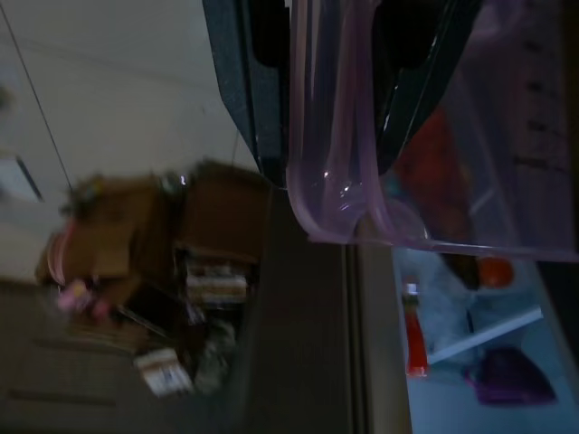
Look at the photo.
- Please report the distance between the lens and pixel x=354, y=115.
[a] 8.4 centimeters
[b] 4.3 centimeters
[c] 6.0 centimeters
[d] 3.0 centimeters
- a
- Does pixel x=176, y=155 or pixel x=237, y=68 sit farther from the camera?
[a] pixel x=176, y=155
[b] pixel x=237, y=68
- a
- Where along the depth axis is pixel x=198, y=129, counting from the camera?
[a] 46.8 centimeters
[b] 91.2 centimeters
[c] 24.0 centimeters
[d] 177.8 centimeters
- b
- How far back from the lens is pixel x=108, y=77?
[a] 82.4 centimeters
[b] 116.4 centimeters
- a
